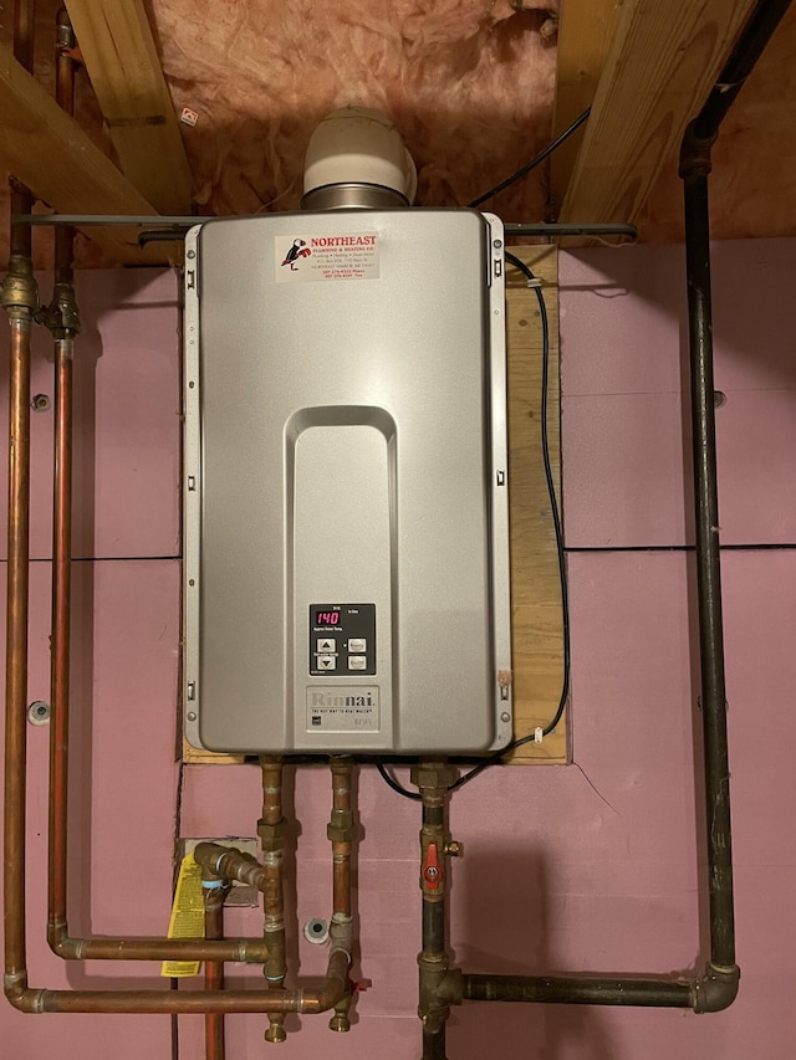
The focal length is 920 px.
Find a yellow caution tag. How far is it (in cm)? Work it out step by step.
Pixel: (185, 916)
Endpoints: (180, 978), (192, 854)
Apparent size = √((192 - 180)² + (978 - 854)²) = 125 px
Real size ≈ 15.2 cm
Distance from the camera = focal length × real size / apparent size = 920 × 15.2 / 125 = 111.9 cm
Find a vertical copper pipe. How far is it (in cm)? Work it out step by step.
Pixel: (274, 885)
Endpoints: (269, 756), (276, 1039)
Apparent size = √((276 - 269)² + (1039 - 756)²) = 283 px
Real size ≈ 32.3 cm
Distance from the camera = focal length × real size / apparent size = 920 × 32.3 / 283 = 105.0 cm
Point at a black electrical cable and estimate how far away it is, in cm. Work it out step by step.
Pixel: (560, 553)
Endpoints: (496, 762), (530, 270)
Apparent size = √((530 - 496)² + (762 - 270)²) = 493 px
Real size ≈ 59.4 cm
Distance from the camera = focal length × real size / apparent size = 920 × 59.4 / 493 = 110.8 cm
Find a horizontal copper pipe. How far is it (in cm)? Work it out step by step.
Pixel: (188, 997)
Endpoints: (11, 1002), (347, 992)
Apparent size = √((347 - 11)² + (1002 - 992)²) = 336 px
Real size ≈ 38.4 cm
Distance from the camera = focal length × real size / apparent size = 920 × 38.4 / 336 = 105.1 cm
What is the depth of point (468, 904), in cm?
111.6
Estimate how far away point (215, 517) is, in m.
0.97
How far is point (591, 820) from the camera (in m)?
1.11
